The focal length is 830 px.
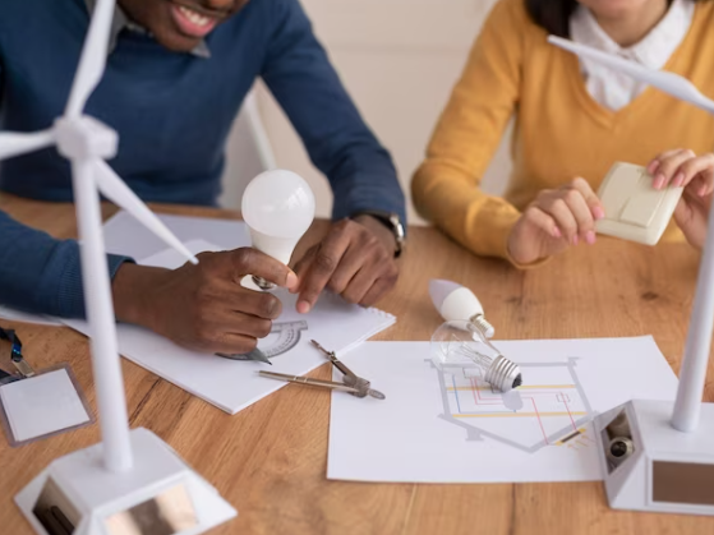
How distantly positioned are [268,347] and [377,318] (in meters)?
0.15

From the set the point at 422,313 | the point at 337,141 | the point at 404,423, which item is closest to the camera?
the point at 404,423

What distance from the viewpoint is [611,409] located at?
2.68 feet

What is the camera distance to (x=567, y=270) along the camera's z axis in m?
1.16

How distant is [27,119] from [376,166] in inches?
23.2

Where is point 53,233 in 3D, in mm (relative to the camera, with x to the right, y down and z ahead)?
(-461, -52, 1281)

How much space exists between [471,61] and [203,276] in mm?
775

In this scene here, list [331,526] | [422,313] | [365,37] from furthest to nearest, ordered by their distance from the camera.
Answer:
1. [365,37]
2. [422,313]
3. [331,526]

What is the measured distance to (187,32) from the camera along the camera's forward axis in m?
1.35

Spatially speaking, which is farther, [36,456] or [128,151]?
[128,151]

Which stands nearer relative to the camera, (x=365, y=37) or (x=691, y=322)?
(x=691, y=322)

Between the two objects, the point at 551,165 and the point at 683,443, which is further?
the point at 551,165

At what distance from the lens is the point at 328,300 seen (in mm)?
1069

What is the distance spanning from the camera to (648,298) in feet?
3.52

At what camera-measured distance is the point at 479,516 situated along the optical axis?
0.69m

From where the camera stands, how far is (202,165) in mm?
1634

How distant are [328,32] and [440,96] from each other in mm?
442

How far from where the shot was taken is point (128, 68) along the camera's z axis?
142 centimetres

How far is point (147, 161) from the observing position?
1525 millimetres

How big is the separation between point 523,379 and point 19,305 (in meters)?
0.61

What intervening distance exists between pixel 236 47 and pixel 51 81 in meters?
0.32

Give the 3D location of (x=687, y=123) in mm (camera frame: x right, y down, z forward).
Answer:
(572, -250, 1415)

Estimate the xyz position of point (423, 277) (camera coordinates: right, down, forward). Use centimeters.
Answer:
(9, 1, 115)
